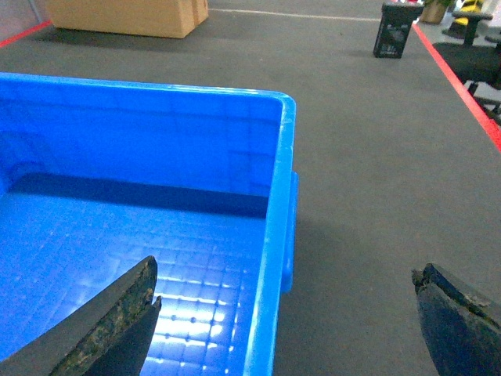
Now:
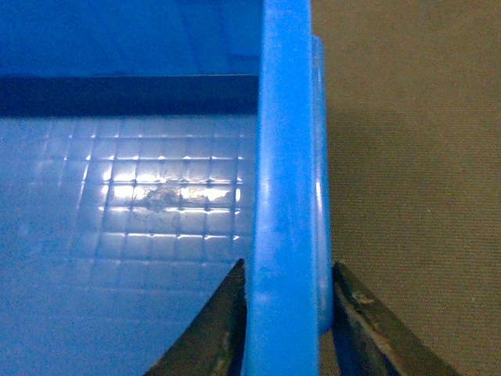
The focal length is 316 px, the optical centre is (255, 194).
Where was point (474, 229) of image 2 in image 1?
[401, 303]
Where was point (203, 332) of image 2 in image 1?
on the gripper
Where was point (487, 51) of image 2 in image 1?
[409, 198]
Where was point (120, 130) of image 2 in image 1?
[173, 222]
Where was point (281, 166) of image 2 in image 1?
[273, 213]
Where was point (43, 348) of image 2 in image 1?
hidden
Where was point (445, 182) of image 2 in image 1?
[382, 273]
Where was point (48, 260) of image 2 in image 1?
hidden
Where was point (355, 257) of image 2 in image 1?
[321, 315]
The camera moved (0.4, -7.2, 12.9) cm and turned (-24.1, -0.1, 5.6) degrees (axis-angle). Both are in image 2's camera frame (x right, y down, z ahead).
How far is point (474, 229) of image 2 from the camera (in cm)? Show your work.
Match in image 1: (401, 303)
Lens distortion: small
With the camera's turn undone = (401, 303) rotated by (24.1, 0.1, -5.6) degrees = (399, 152)
Parallax in y = 152 − 229 = -77 px
Pixels from centre = 152 − 194 = -42 px
Depth = (focal length × move down − pixels from centre × move ahead) ÷ parallax = (316 × (-7.2) − (-42) × 12.9) ÷ (-77) = (-2275.2 − (-541.8)) ÷ (-77) = -1733.4 ÷ (-77) = 22.5 cm
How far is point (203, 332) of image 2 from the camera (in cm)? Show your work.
Match in image 1: it moves with the camera, so can't triangulate
Estimated depth ≈ 6.5 cm
